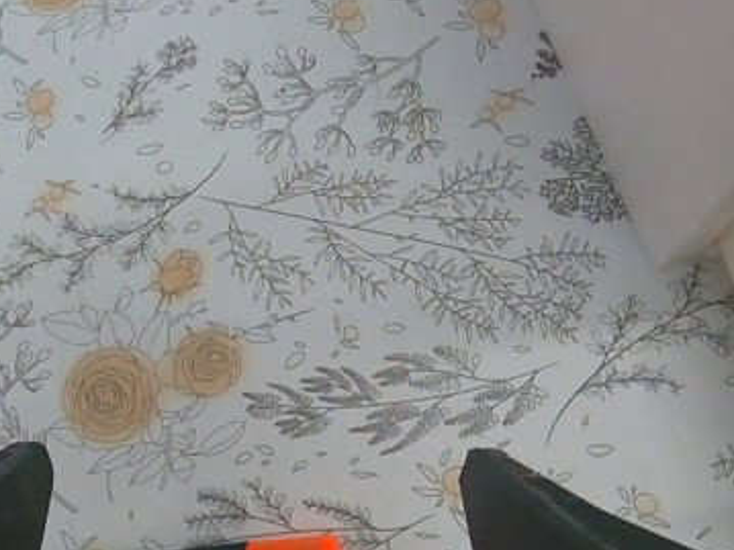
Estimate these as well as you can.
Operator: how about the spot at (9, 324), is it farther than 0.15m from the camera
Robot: yes
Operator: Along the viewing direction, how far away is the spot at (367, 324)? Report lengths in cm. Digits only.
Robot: 30.9
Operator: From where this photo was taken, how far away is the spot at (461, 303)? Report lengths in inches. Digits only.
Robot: 12.2
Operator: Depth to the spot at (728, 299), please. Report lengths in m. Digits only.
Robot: 0.307
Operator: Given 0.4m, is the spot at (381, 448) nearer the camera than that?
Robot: yes
